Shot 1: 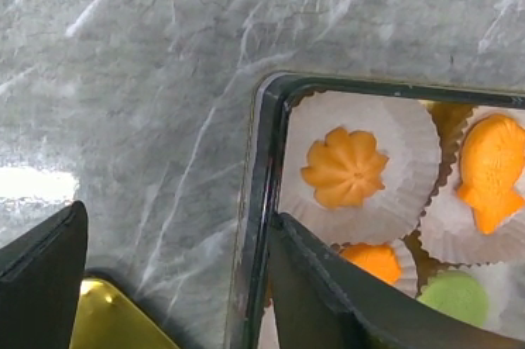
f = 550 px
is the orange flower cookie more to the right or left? Right
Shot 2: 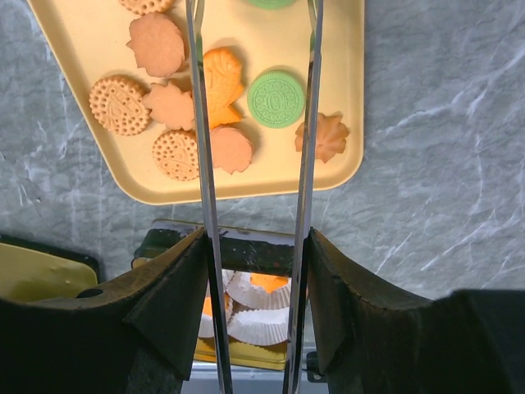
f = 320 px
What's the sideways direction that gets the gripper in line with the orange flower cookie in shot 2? Left
